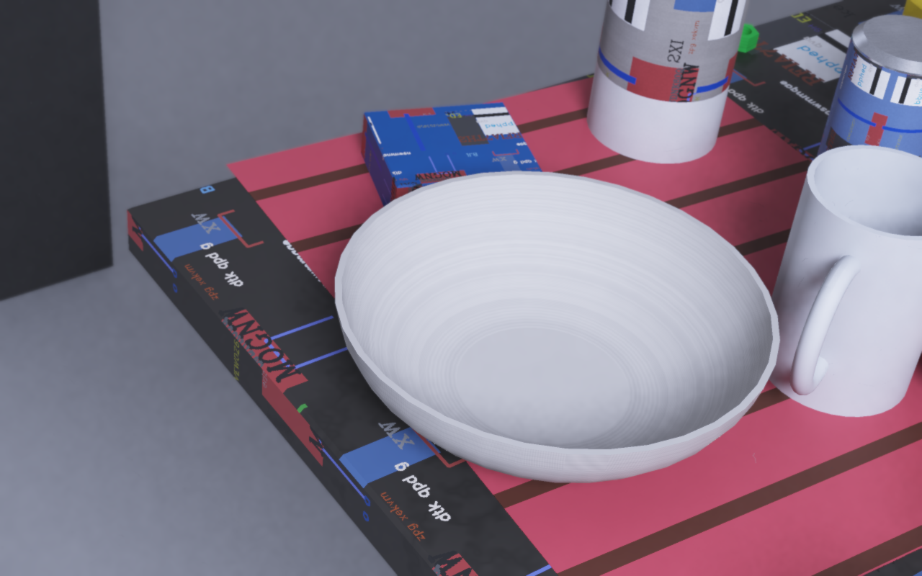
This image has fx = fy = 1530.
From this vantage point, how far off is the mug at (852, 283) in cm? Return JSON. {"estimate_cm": 66.1}
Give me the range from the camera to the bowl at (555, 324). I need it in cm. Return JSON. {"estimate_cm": 72.9}
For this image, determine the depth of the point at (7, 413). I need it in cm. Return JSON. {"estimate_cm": 188.6}
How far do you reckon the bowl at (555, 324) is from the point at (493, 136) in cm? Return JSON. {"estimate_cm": 13.0}
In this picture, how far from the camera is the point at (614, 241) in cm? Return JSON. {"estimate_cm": 74.2}
